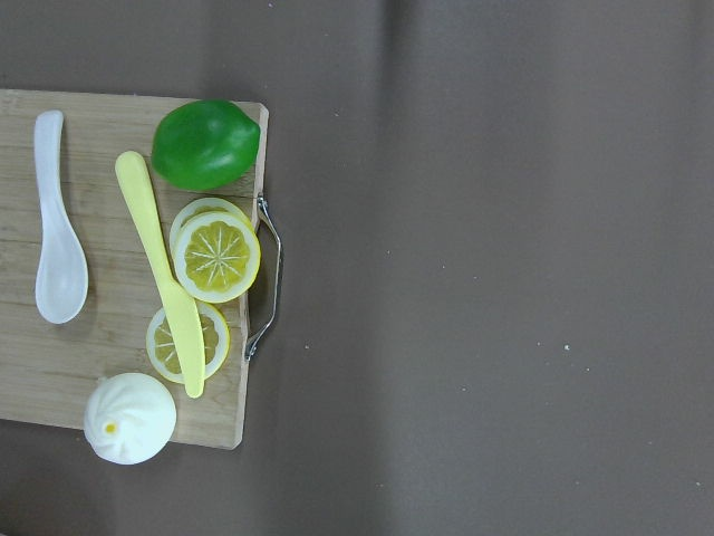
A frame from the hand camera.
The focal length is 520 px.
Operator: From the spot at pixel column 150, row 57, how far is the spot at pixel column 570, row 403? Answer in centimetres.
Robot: 38.3
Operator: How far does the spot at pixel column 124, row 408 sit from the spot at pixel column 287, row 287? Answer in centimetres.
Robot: 12.9
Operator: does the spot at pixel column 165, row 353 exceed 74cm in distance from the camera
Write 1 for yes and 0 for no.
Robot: 0
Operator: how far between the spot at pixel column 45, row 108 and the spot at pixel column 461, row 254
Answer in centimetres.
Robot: 31.1
